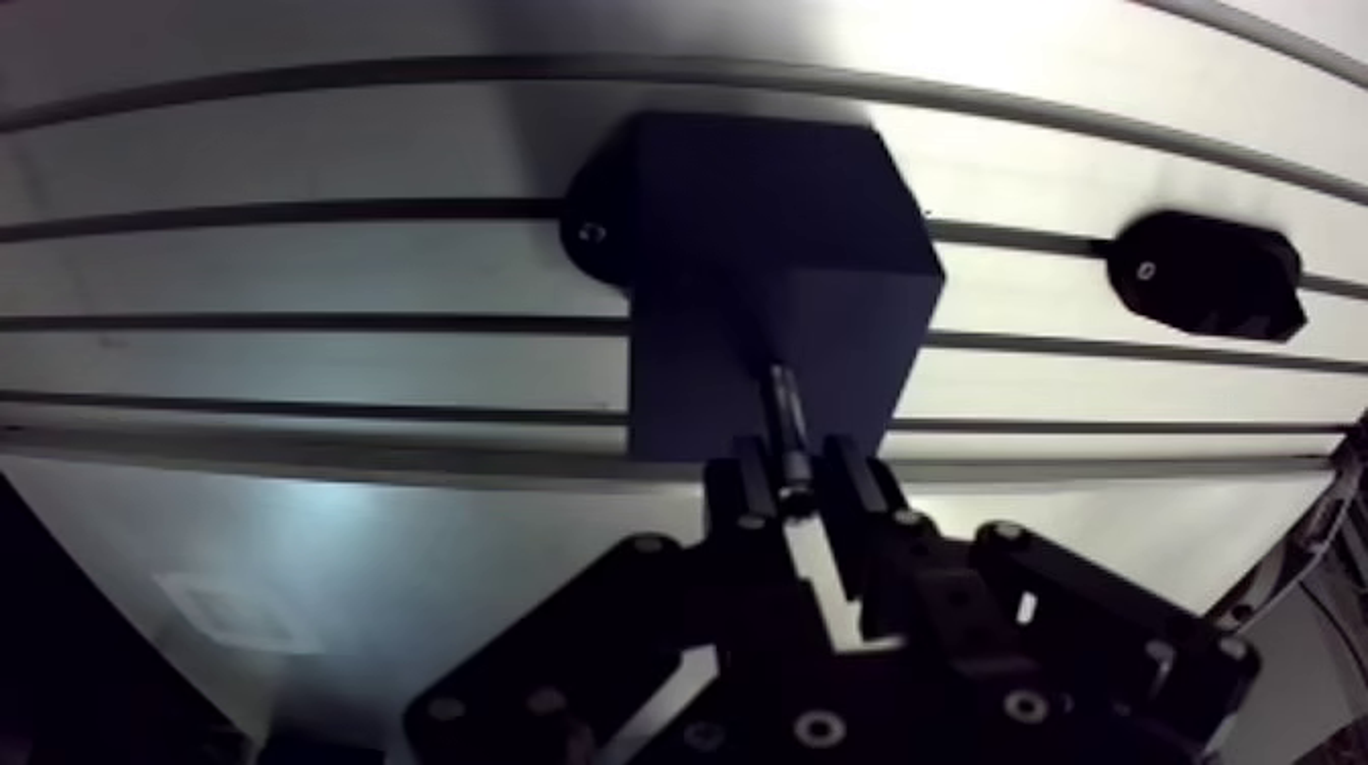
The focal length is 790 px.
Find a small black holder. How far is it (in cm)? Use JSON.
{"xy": [744, 216], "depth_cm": 18.5}
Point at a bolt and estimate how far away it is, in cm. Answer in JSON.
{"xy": [1022, 702], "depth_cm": 8.0}
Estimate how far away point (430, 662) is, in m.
0.47
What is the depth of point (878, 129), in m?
0.22
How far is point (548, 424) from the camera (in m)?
0.32
